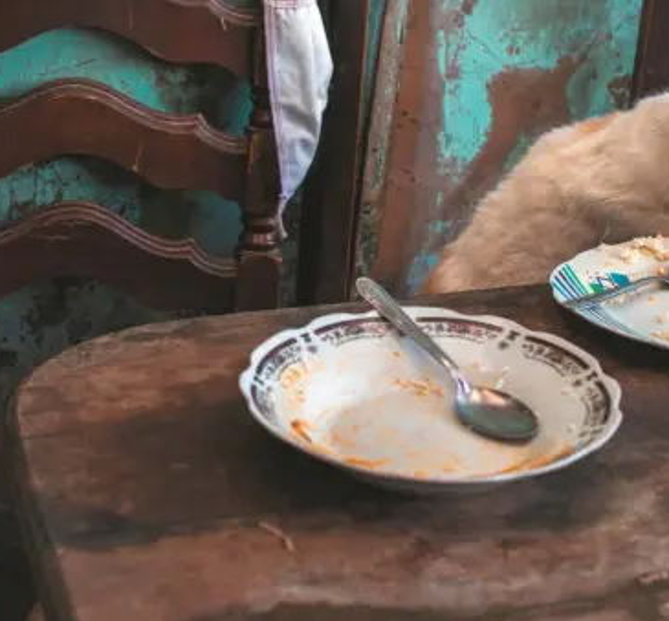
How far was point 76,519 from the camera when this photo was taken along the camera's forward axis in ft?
2.80

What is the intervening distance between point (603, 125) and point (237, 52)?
0.52 m

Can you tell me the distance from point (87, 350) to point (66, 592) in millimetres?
356

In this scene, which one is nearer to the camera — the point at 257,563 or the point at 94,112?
the point at 257,563

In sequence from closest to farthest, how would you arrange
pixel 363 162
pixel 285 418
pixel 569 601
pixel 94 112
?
pixel 569 601 < pixel 285 418 < pixel 94 112 < pixel 363 162

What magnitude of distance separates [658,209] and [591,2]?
545 mm

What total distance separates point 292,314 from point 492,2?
3.22 ft

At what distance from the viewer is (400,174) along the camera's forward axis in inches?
81.6

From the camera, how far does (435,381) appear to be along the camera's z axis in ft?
3.47

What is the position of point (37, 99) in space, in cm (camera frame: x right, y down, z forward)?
(-40, -28, 171)

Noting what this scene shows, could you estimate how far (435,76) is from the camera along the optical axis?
79.1 inches

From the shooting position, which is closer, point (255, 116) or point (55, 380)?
point (55, 380)

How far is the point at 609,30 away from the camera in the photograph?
2.06 metres

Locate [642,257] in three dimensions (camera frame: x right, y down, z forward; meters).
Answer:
(0.32, -0.06, 1.31)

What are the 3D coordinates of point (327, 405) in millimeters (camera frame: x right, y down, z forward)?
(-6, 76, 1016)

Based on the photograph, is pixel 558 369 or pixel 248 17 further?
pixel 248 17

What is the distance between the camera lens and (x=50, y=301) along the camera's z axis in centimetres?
197

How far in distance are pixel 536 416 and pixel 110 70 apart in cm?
106

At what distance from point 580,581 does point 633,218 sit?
0.89 metres

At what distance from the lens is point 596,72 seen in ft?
6.85

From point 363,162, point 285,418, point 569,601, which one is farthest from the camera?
point 363,162

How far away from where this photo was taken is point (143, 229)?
1931 millimetres

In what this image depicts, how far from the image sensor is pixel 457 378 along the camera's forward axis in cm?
102
